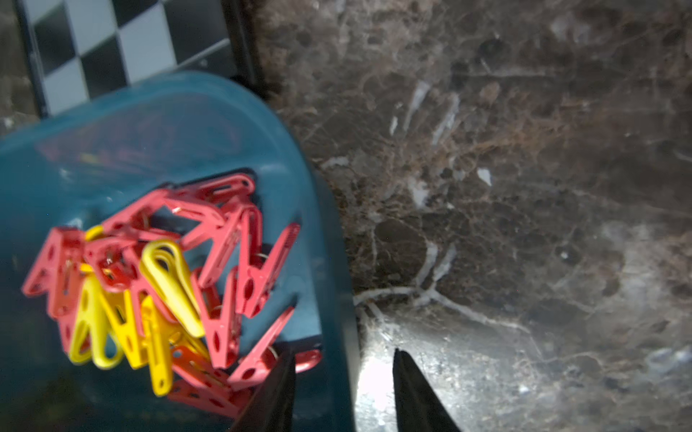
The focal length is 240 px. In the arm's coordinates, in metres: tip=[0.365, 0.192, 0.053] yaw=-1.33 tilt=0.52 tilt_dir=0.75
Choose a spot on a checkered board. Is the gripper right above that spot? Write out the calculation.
Checkered board: pixel (99, 45)
Where the gripper would land: (363, 319)
Gap right in the picture ≈ -0.142 m
Gap up in the picture ≈ 0.141 m
Picture right, in the arm's axes = (cos(yaw), sin(yaw)) = (cos(-1.33), sin(-1.33)) = (0.238, -0.971)
Picture up, in the arm's axes = (-sin(yaw), cos(yaw)) = (0.971, 0.238)
Move = gap right * picture right + gap up * picture up = -0.142 * (0.238, -0.971) + 0.141 * (0.971, 0.238) = (0.103, 0.171) m
Target = tip + move = (0.365, 0.192) + (0.103, 0.171) = (0.468, 0.363) m
Length of the move = sqrt(0.103^2 + 0.171^2) = 0.200 m
Lined up (within 0.02 m)? 0.200 >= 0.02, so no
